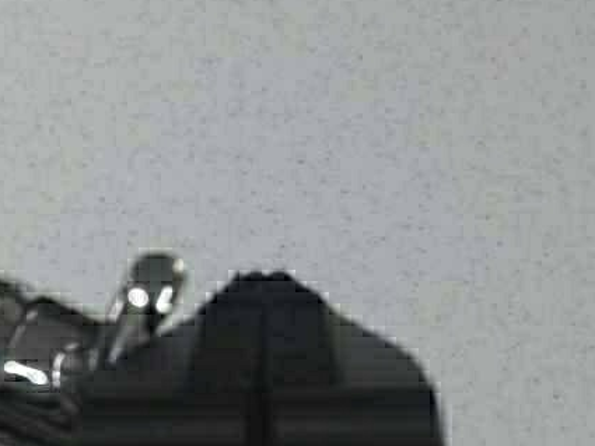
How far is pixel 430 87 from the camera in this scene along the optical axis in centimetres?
49.2

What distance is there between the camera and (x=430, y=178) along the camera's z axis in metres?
0.463

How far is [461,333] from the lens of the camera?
422 mm

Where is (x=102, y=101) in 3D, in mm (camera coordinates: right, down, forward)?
(-103, -65, 479)

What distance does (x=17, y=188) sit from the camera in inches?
17.75

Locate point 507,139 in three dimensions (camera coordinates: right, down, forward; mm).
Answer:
(111, -44, 476)

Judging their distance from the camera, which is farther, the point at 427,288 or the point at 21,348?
the point at 427,288

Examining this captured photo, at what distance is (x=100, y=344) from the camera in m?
0.212

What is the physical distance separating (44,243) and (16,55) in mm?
120

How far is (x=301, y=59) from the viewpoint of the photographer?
1.634 ft

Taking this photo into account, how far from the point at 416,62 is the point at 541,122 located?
7.5 centimetres

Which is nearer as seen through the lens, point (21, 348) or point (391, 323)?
point (21, 348)

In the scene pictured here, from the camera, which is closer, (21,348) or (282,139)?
(21,348)

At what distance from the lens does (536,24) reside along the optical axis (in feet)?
1.692

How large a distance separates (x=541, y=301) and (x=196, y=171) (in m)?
0.182

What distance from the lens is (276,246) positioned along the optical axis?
441 mm

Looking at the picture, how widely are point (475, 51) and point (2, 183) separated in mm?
264

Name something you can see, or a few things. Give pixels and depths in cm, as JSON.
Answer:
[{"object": "speckled counter", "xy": [403, 91], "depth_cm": 48.9}, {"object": "chrome lever", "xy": [143, 297], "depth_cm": 21.4}]
